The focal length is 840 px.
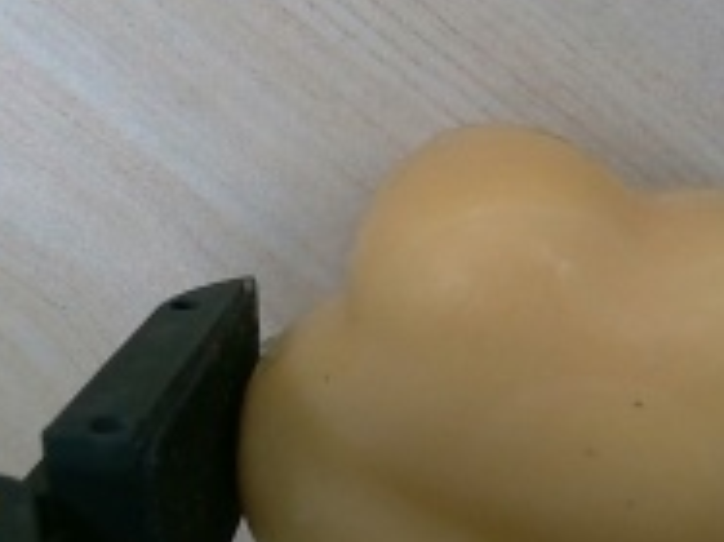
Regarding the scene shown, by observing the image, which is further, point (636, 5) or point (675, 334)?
point (636, 5)

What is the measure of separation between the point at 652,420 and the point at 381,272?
0.027m

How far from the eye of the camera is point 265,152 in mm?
127

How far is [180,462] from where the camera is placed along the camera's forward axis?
0.243 ft

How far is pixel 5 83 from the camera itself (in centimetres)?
13.2

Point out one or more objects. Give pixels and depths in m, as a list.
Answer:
- flower (563, 416): 0.072 m

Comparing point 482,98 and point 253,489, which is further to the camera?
point 482,98

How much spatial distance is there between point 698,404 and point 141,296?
0.089m

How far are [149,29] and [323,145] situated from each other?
3.1 cm

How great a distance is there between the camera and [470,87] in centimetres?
12.1

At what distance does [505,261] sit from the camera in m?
0.070

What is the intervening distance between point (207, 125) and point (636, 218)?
73 millimetres

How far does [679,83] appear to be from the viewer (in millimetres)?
117

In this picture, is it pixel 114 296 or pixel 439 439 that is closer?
pixel 439 439

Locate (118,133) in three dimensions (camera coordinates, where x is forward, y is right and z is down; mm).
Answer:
(131, -36, -21)

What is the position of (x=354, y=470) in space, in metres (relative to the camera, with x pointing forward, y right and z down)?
(0.078, 0.000, 0.018)

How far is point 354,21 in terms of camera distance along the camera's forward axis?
12.3cm

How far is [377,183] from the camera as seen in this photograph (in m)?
0.126
